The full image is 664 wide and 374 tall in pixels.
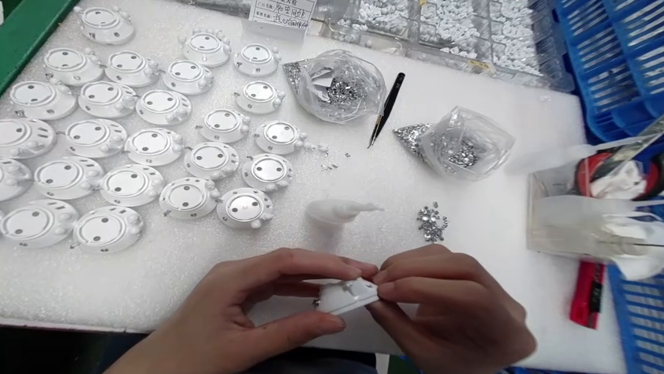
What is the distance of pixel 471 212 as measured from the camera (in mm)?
268

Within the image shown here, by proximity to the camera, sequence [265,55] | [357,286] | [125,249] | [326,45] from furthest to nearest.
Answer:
[326,45] > [265,55] > [125,249] > [357,286]

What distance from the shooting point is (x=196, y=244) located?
0.611 feet

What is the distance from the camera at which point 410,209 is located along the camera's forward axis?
24.7 cm

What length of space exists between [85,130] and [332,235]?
22.5cm

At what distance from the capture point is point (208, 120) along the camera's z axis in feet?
0.634

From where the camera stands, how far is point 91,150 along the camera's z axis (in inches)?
6.49

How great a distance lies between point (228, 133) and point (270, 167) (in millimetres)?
54

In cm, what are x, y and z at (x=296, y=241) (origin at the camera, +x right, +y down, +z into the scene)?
(-3.1, 6.0, 21.0)

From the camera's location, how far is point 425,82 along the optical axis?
0.300 meters

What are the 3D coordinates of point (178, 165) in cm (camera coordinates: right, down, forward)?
(-12.9, -2.4, 19.4)

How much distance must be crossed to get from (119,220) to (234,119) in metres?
0.134

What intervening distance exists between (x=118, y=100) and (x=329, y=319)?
250mm

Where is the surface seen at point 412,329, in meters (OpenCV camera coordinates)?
(0.041, 0.100, 0.146)

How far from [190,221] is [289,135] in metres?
0.125

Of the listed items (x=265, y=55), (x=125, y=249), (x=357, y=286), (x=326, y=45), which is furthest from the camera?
(x=326, y=45)

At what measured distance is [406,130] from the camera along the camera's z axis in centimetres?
26.0

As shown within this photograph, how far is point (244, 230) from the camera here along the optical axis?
0.653ft

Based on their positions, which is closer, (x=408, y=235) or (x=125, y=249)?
(x=125, y=249)

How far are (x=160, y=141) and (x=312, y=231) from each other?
0.156 meters

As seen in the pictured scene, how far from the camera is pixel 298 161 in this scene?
0.746 ft

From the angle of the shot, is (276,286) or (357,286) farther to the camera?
(276,286)

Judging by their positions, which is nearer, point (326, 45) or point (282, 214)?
point (282, 214)
